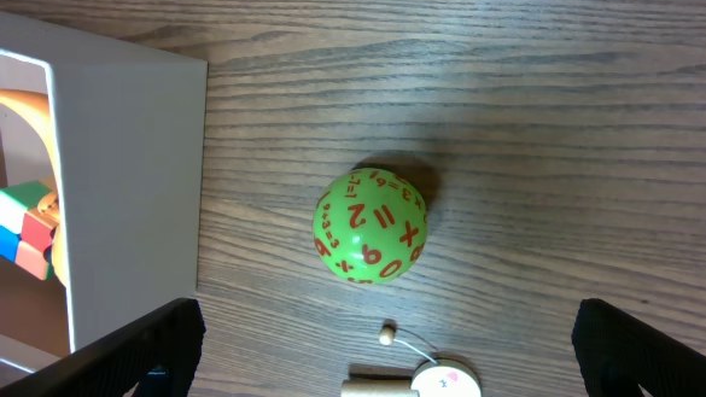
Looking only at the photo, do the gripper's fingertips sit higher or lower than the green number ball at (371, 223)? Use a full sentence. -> In the photo, the gripper's fingertips appear lower than the green number ball at (371, 223).
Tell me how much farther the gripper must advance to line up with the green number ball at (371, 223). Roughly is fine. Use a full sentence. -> To be level with the green number ball at (371, 223), the gripper must still advance 10cm.
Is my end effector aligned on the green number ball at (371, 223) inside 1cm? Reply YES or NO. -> NO
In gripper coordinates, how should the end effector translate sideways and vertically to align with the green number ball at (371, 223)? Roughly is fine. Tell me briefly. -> Move the gripper 1cm left and 3cm down.
